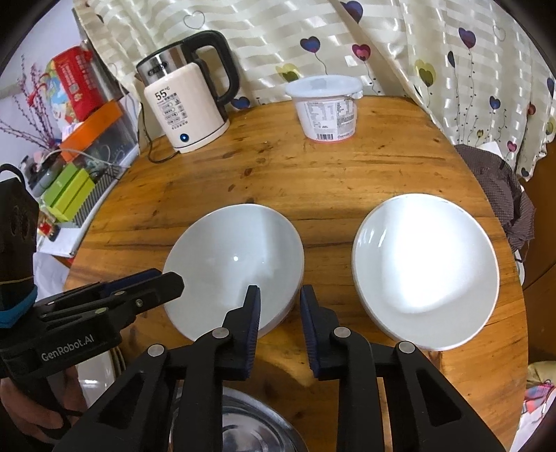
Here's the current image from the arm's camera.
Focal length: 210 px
The spot at pixel column 206, row 247 or the round table located at column 347, row 173, farther from camera? -> the round table located at column 347, row 173
Pick the farther one: the spot at pixel column 233, row 349 or the spot at pixel column 108, row 177. -> the spot at pixel column 108, row 177
need distance the spot at pixel column 315, row 90 to the round table located at column 347, row 173 -> 4.8 inches
The spot at pixel column 133, row 86: more than 6 inches from the lens or not? -> yes
Estimate depth: the spot at pixel column 315, row 90. -> 9.2 inches
quick q: the spot at pixel column 332, row 225 under 20 inches from the cam? -> yes
Estimate the camera's range to the spot at pixel column 351, row 69. -> 15.2 inches
